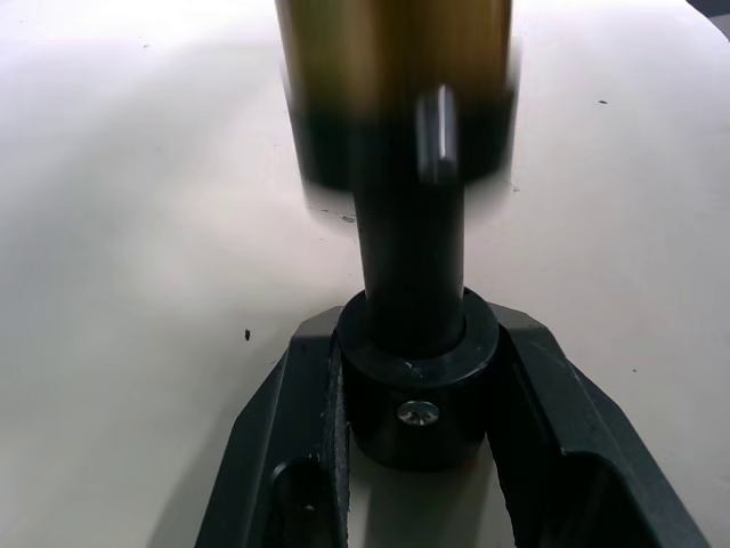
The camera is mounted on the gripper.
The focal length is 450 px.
Q: What's the distance to the spot at (706, 456) from the camera position? Reply in plain English.
A: The spot at (706, 456) sits about 8.9 centimetres away.
Q: how far away is the spot at (208, 412) from the camera in this shot
Reply in plain English.
A: Depth: 9.9 centimetres.
Q: Looking at this photo, what's the depth of the spot at (372, 372)? Reply in plain English.
A: The spot at (372, 372) sits about 7.2 centimetres away.
Q: Compare the depth of the spot at (639, 312) and the spot at (675, 443). Which is farther? Reply in plain English.
A: the spot at (639, 312)
Q: How far back from the lens is the spot at (348, 432)? Reply in plain English.
A: Around 8.4 centimetres.
Q: The spot at (338, 378) — depth? Reply in plain English.
A: About 7.1 centimetres from the camera.
